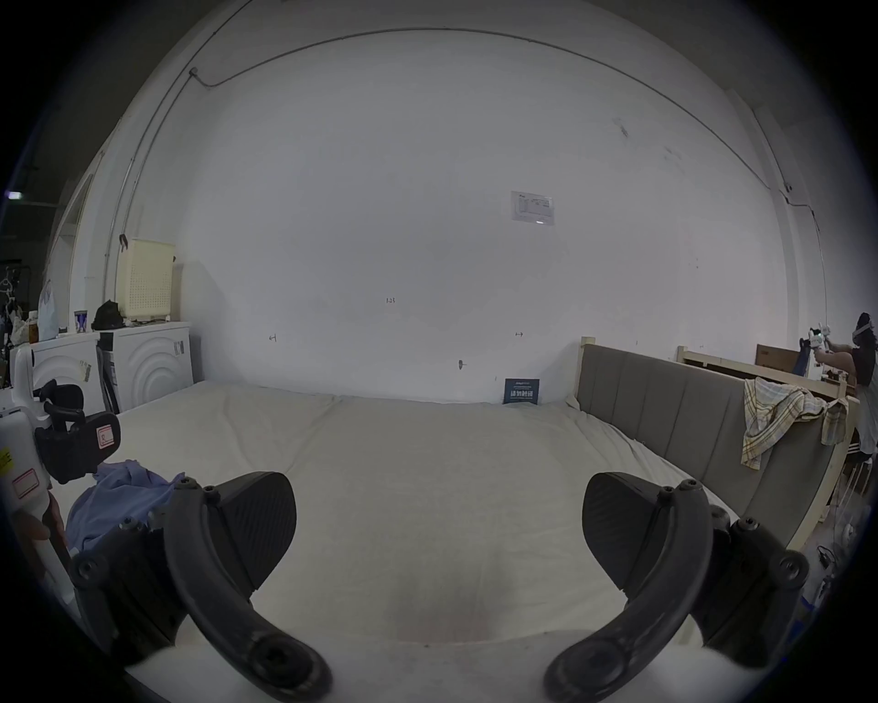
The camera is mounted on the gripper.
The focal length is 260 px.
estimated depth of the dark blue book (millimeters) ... 1230
